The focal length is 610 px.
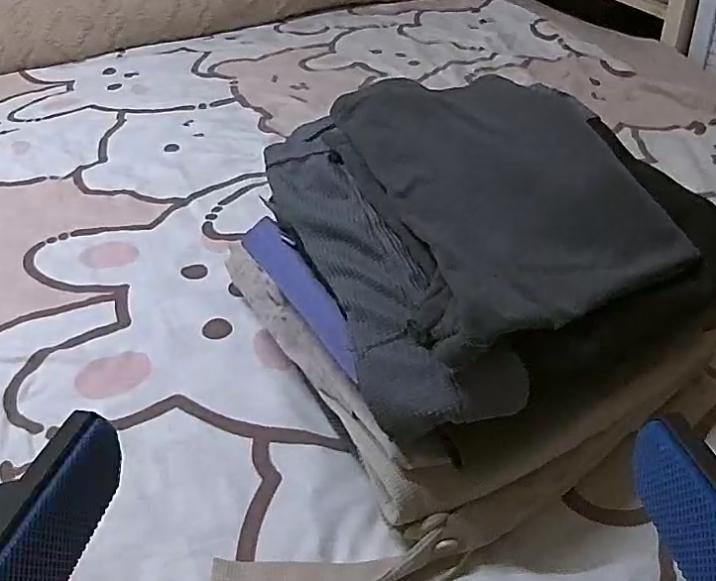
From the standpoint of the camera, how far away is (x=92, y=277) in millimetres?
529

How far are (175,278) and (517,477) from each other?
13.76 inches

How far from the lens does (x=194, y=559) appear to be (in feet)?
1.061

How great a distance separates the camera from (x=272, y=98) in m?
0.829

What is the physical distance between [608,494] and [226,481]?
23.9cm

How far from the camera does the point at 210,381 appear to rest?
0.437 metres

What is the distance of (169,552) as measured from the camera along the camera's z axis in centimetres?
32.6

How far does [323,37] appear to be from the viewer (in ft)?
3.416

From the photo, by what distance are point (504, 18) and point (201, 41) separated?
1.982 ft

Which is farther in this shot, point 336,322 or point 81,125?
point 81,125

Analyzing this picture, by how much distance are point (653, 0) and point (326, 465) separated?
1.109 meters

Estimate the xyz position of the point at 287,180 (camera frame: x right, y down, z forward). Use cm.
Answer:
(-4.3, -6.6, 36.5)

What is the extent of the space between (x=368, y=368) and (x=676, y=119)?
2.534 feet

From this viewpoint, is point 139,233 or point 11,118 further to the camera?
point 11,118

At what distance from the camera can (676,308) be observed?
1.040ft

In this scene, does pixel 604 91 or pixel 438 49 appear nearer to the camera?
pixel 604 91

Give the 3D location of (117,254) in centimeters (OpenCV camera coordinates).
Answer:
(-23.3, -3.2, 55.8)

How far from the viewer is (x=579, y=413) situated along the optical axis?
324 mm

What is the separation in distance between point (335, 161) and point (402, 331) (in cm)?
12.7

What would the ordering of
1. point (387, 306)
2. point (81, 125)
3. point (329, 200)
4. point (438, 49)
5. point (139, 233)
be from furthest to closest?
point (438, 49)
point (81, 125)
point (139, 233)
point (329, 200)
point (387, 306)

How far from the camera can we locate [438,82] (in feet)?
2.933

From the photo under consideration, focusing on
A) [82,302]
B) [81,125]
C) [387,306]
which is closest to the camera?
[387,306]

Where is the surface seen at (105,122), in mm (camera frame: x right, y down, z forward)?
(-353, -227, 772)
